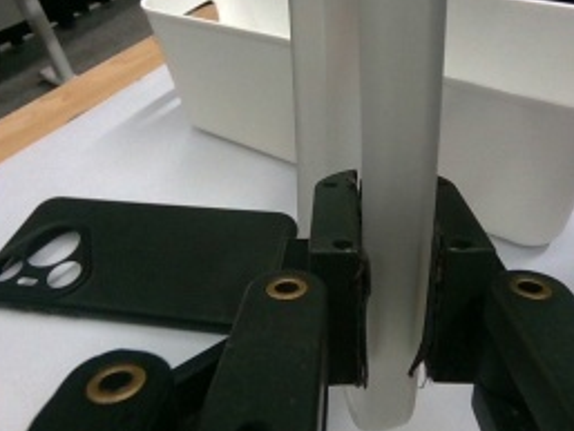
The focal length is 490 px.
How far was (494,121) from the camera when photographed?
20.3 centimetres

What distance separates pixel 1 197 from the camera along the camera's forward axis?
336mm

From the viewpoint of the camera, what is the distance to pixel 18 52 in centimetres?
197.4

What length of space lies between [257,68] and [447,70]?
12.4cm

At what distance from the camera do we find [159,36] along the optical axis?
0.30 m

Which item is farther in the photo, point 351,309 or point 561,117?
point 561,117

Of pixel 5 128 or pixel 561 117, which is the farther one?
pixel 5 128

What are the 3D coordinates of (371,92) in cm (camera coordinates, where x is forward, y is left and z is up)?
(6.3, -1.1, 1.6)

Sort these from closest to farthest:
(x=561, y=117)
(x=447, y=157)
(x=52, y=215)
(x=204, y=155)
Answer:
1. (x=561, y=117)
2. (x=447, y=157)
3. (x=52, y=215)
4. (x=204, y=155)

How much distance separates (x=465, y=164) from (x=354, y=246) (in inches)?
6.82

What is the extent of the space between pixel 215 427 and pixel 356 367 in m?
0.04

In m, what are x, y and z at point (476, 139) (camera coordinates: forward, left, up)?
(0.215, -0.088, 0.035)

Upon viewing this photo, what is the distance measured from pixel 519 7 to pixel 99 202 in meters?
0.27

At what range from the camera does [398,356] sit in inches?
3.15

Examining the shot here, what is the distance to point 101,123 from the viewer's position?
386 mm

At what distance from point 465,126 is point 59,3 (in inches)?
88.72

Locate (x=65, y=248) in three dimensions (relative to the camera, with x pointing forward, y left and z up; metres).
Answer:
(0.279, 0.120, -0.018)

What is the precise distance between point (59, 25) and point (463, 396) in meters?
2.33

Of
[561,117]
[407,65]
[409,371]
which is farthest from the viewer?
[561,117]

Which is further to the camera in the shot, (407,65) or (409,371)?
(409,371)

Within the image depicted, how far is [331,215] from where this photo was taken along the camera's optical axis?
8.9cm

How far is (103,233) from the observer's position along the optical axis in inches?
11.16

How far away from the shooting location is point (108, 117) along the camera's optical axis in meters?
0.39
